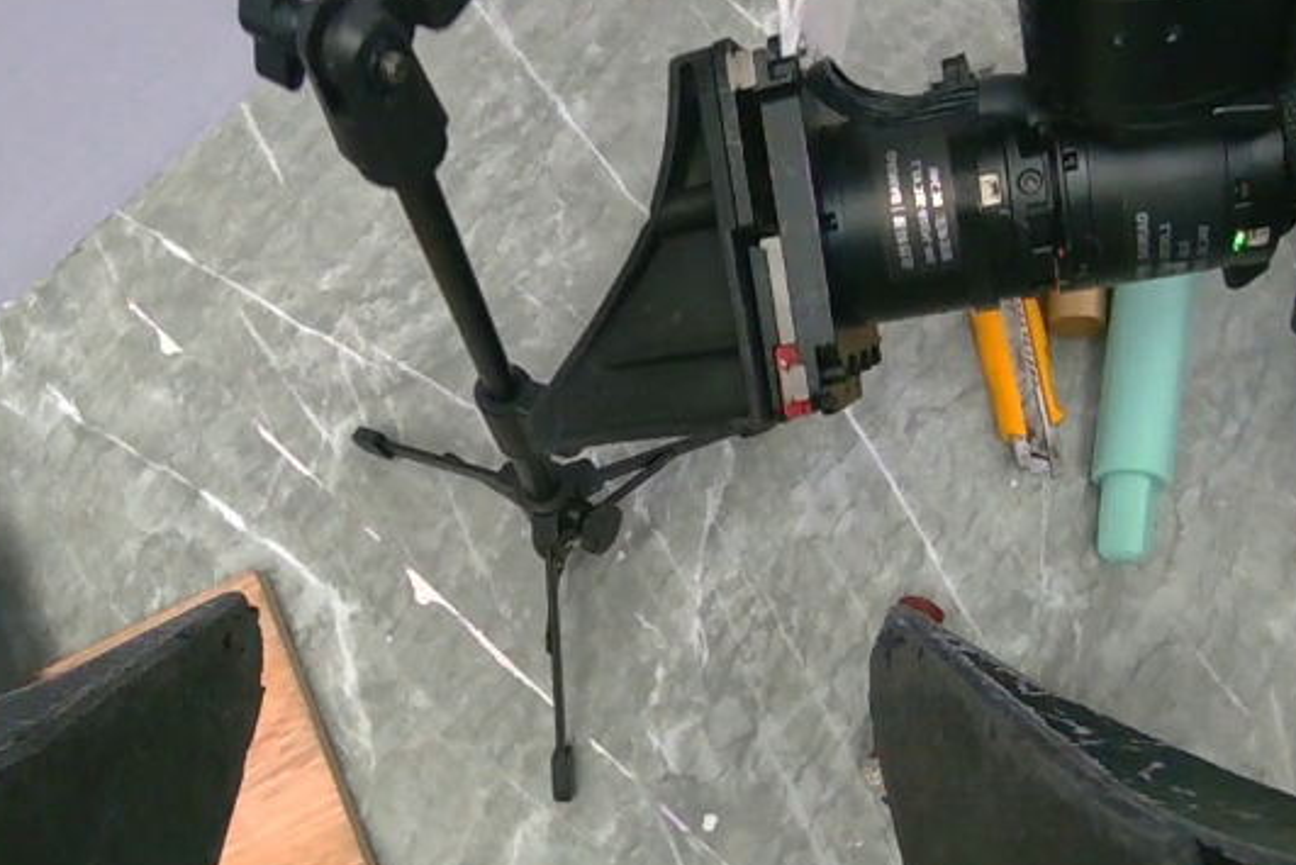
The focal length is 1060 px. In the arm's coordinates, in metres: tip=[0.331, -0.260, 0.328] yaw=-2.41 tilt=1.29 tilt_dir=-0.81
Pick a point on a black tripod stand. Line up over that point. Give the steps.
Black tripod stand: at (334, 35)
Where the gripper would land: (663, 836)
Offset right in the image ≈ -0.048 m
Offset up in the image ≈ 0.118 m
Image right, in the arm's axes = (cos(yaw), sin(yaw)) = (cos(-2.41), sin(-2.41)) = (-0.744, -0.668)
Image up, in the arm's axes = (-sin(yaw), cos(yaw)) = (0.668, -0.744)
Move = offset right × image right + offset up × image up = -0.048 × (-0.744, -0.668) + 0.118 × (0.668, -0.744) = (0.115, -0.056) m
Target = tip + move = (0.331, -0.260) + (0.115, -0.056) = (0.446, -0.316) m
Distance to move = √(0.115² + (-0.056)²) = 0.128 m
Lined up already (within 0.02 m)? 0.128 ≥ 0.02, so no
